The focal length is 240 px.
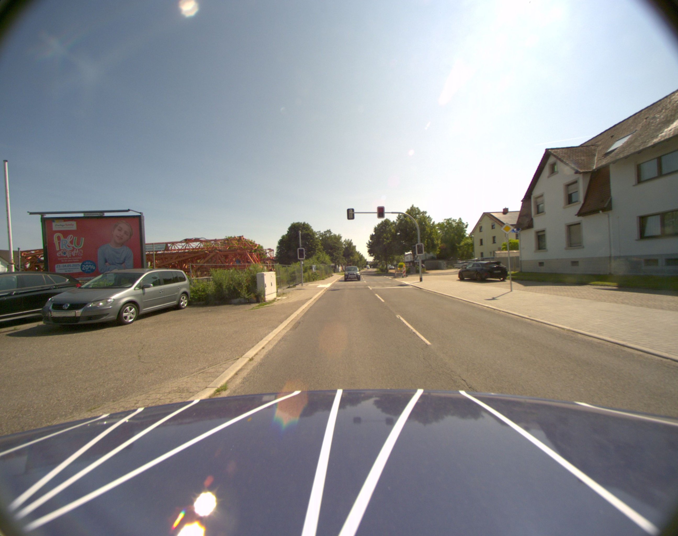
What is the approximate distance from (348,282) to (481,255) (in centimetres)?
3842

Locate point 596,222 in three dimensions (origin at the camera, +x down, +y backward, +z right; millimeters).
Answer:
(-3115, -15463, 16650)

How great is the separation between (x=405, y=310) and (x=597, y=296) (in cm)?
798

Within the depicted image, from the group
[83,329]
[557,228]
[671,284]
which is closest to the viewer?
[83,329]

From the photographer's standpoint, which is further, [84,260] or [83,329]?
[84,260]

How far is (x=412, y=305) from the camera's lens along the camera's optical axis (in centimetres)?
1013

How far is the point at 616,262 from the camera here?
14319mm

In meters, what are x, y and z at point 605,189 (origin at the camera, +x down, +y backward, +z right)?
(-5.15, -15.05, 16.79)

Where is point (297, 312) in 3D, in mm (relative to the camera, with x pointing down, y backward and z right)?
(1590, -9029, -1617)

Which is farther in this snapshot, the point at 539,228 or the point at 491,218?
the point at 491,218

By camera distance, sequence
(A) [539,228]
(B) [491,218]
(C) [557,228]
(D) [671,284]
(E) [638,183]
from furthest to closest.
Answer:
(B) [491,218] → (A) [539,228] → (C) [557,228] → (E) [638,183] → (D) [671,284]

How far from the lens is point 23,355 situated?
16.0ft

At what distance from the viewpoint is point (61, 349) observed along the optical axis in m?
5.23

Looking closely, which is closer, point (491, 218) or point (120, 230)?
point (120, 230)

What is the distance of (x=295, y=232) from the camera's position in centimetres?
6396

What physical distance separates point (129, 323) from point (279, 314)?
430 centimetres

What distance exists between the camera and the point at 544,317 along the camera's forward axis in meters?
6.99

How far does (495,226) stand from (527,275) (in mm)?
30856

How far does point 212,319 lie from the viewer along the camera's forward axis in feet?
27.1

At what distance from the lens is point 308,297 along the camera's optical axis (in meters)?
13.3

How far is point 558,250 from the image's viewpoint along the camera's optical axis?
18690 millimetres

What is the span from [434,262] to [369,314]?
59.2 m

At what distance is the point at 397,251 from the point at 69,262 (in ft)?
128
